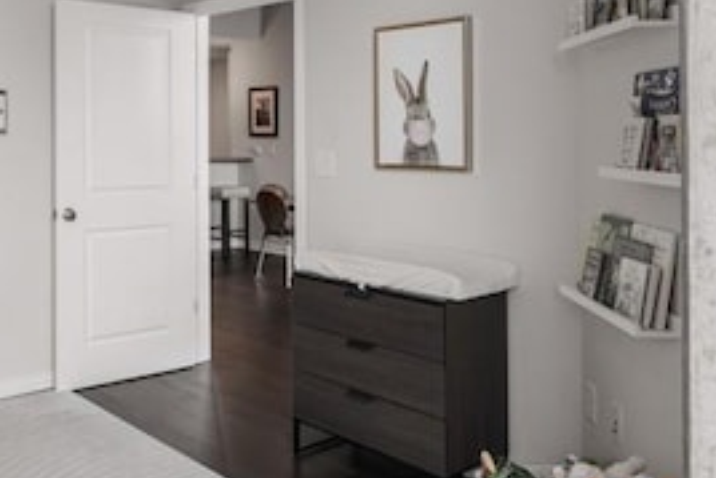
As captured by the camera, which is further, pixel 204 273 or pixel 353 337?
pixel 204 273

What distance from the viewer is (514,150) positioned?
3048mm

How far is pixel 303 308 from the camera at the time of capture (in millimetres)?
3235

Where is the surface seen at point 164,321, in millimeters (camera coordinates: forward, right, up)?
(4335, -1065, -445)

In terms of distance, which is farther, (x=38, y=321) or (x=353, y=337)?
(x=38, y=321)

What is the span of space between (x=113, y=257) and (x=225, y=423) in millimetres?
1060

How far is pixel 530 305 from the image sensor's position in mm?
3066

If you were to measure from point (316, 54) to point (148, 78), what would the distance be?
3.45 feet

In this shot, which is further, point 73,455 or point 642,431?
point 73,455

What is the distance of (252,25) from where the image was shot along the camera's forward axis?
25.6 ft

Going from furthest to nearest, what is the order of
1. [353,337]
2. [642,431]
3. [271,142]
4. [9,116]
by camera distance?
[271,142], [9,116], [353,337], [642,431]

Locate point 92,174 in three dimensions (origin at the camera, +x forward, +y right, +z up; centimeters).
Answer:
(397, -138, 33)

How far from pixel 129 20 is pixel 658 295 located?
2935 mm

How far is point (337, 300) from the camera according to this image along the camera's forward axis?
10.2 feet

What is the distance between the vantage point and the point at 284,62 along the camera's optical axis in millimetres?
7755

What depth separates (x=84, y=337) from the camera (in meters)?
4.01

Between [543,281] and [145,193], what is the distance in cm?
216

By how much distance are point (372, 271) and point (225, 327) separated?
2.54m

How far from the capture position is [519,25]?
9.74 ft

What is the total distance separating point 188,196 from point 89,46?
39.5 inches

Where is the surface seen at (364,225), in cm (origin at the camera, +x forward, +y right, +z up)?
(359, 1, 7)

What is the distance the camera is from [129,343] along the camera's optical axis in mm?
4192

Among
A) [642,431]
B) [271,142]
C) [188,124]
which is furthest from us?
[271,142]
